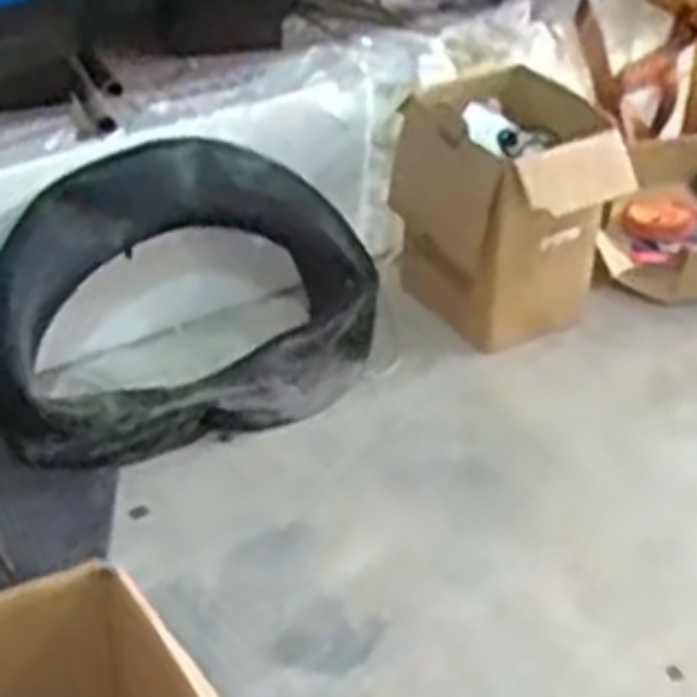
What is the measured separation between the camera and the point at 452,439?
155.2 centimetres

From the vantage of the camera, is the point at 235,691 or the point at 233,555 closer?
the point at 235,691

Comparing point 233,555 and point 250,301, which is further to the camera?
point 250,301

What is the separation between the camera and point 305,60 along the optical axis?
1687mm

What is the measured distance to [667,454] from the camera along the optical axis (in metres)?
1.540

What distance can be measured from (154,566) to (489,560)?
13.69 inches

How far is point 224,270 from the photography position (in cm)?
169.1

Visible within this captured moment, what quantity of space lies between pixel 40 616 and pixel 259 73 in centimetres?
89.4

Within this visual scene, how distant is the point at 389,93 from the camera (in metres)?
1.751

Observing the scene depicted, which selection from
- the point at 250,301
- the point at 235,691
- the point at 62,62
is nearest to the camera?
the point at 235,691

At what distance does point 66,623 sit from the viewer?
0.999 m

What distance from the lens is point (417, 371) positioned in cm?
165.9

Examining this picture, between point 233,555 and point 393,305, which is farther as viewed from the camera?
point 393,305

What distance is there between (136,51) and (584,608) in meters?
0.802

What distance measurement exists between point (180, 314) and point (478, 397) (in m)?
0.378

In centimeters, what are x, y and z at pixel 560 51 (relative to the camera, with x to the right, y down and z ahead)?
(27.9, -39.2, 187.5)

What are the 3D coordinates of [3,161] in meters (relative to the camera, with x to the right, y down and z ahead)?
(-0.371, -0.201, 1.480)

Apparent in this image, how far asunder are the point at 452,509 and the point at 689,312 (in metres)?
0.497

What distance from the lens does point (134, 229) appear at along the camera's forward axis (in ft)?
5.058

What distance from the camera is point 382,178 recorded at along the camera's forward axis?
178.2 centimetres

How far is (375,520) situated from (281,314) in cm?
40.5

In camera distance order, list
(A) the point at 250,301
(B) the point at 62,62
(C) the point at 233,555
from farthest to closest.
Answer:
(A) the point at 250,301 → (B) the point at 62,62 → (C) the point at 233,555

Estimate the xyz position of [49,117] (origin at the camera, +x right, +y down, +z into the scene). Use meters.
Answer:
(-0.332, -0.255, 1.532)
